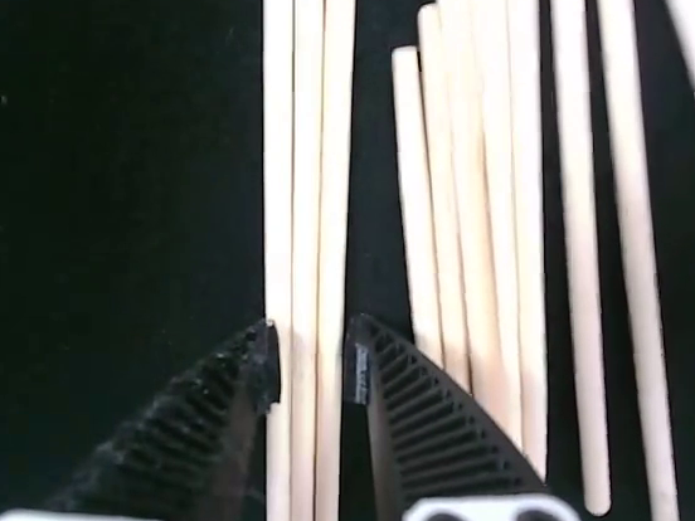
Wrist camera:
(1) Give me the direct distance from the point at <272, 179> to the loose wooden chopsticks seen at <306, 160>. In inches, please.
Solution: 0.3 inches
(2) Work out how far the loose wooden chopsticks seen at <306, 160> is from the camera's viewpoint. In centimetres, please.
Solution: 11.9 centimetres
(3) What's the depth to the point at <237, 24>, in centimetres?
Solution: 11.3 centimetres
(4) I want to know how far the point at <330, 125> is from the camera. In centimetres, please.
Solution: 11.7 centimetres
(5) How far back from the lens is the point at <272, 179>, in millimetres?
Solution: 119 millimetres
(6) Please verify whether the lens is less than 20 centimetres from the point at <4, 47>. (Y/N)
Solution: Y
